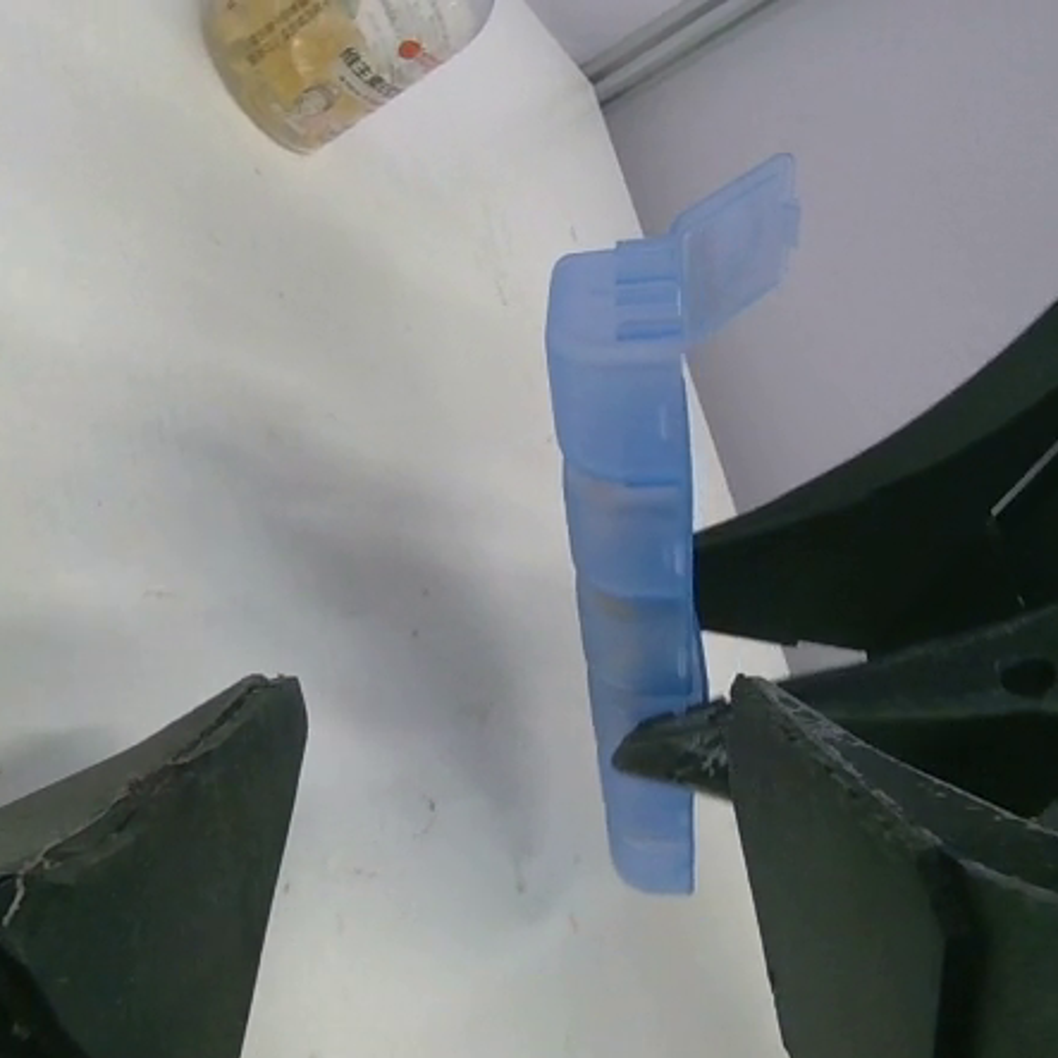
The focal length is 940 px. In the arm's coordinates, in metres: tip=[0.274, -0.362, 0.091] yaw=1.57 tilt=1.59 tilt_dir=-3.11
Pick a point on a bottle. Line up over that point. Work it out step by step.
Bottle: pixel (309, 65)
Going straight down, the gripper lands at: (193, 808)
Offset right in the picture ≈ -0.052 m, ignoring height (the point only appears right of the landing spot because of the viewpoint)
Offset up in the picture ≈ 0.201 m
Picture right, in the arm's axes = (cos(yaw), sin(yaw)) = (cos(1.57), sin(1.57)) = (0.001, 1.000)
Picture up, in the arm's axes = (-sin(yaw), cos(yaw)) = (-1.000, 0.001)
Move = offset right · picture right + offset up · picture up = -0.052 · (0.001, 1.000) + 0.201 · (-1.000, 0.001) = (-0.201, -0.052) m
Target = tip + move = (0.274, -0.362) + (-0.201, -0.052) = (0.073, -0.414) m
Length of the move = √((-0.201)² + (-0.052)²) = 0.208 m
Lined up already (within 0.02 m)? 0.208 ≥ 0.02, so no
